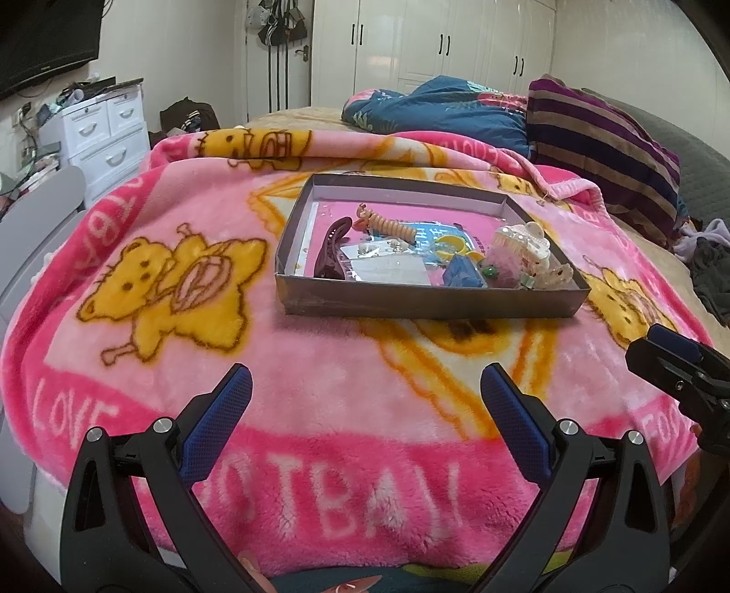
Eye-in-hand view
depth to the blue block at pixel [463, 273] (cm): 22
camera depth of the pink fleece blanket at pixel [320, 411] (cm): 16
deeper object, the blue quilt at pixel [438, 110] vs the shallow grey cardboard tray at pixel [424, 304]: blue quilt
